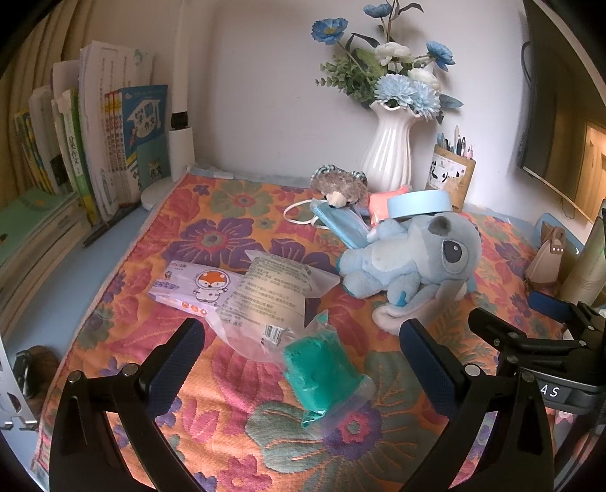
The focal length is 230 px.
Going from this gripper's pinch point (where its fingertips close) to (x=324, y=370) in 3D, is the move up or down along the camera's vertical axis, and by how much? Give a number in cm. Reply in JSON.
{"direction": "down", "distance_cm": 2.8}

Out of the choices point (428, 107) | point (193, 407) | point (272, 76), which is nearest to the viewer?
point (193, 407)

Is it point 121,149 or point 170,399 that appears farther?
point 121,149

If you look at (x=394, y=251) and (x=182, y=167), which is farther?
(x=182, y=167)

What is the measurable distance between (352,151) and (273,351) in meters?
0.407

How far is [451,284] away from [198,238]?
0.258m

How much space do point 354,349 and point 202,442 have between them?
12.5cm

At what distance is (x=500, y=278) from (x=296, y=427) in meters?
0.325

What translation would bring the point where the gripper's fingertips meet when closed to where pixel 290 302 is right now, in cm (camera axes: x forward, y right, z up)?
(1.4, -0.6, 0.4)

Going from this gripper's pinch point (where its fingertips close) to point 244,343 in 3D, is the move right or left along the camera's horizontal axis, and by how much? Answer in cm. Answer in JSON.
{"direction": "left", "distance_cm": 3.4}

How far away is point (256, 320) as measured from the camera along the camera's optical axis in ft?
0.450

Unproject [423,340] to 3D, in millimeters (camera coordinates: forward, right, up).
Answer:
(83, 52, -37)

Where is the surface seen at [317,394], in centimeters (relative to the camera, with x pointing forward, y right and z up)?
(10.9, 1.0, -7.6)

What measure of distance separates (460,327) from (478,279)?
10.5 cm

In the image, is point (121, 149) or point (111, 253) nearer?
point (111, 253)

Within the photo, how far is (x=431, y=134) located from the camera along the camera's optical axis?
1.279 feet

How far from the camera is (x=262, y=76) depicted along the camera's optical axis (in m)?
0.333

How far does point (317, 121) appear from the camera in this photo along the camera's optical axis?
1.275ft

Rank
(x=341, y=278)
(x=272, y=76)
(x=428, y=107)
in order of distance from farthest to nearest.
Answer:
(x=272, y=76)
(x=428, y=107)
(x=341, y=278)

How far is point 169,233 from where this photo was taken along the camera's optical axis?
0.253 m

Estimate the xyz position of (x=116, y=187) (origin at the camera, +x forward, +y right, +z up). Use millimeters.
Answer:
(295, -313, 113)

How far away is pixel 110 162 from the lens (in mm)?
265

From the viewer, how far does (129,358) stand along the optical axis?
12.6cm

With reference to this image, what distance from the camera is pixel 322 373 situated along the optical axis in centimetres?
11.2

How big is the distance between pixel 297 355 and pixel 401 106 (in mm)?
327

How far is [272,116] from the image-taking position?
38.3 cm

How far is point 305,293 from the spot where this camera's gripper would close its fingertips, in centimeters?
2.4
